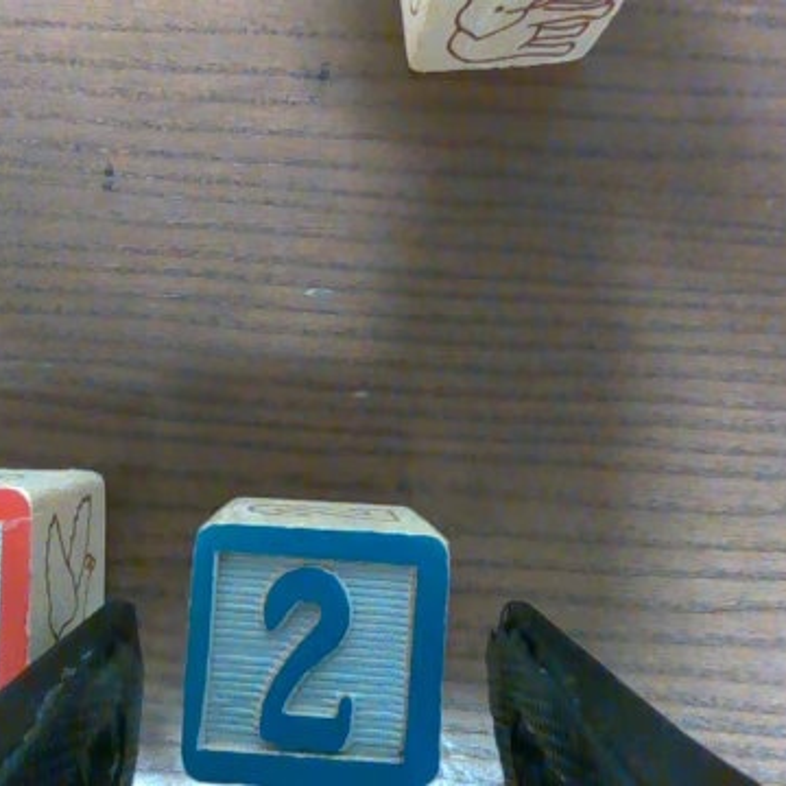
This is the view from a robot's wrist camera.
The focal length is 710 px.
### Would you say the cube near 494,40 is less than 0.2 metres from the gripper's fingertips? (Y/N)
Y.

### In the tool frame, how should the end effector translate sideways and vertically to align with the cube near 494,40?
Right 2.9 centimetres and up 7.3 centimetres.

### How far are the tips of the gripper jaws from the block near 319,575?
Approximately 1.8 centimetres.

